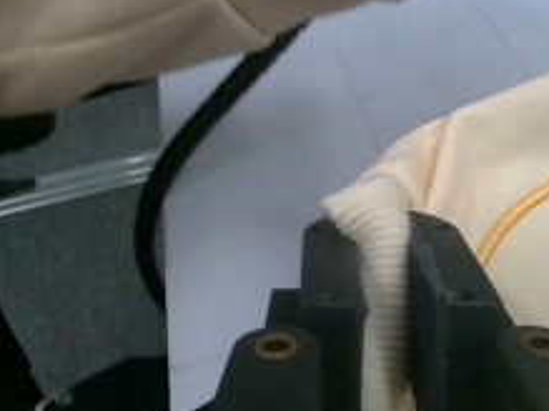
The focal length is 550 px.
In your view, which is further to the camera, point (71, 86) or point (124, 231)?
point (124, 231)

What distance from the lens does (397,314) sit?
0.303 feet

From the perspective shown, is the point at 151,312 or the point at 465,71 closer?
the point at 465,71

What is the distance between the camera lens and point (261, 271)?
0.230m

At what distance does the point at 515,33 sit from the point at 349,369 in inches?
11.39

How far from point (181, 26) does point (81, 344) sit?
0.914m

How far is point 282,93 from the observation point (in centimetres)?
30.4

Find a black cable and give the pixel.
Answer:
[166, 176]

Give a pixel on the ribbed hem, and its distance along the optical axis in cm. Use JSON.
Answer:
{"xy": [379, 291], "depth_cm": 9.4}

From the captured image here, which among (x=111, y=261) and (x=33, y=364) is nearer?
(x=33, y=364)

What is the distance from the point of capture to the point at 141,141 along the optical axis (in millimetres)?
1315

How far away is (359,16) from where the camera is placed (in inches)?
13.44

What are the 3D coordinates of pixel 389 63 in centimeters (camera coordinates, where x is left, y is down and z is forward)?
(-6.6, -8.0, 30.7)

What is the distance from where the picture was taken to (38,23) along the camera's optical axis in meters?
0.202

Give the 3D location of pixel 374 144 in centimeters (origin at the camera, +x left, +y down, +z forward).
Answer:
(-5.0, -3.0, 26.8)

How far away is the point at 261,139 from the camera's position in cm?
28.3

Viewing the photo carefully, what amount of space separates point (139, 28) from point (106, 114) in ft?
4.204

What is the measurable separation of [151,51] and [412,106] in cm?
13.8

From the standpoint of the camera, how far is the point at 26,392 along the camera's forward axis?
407mm
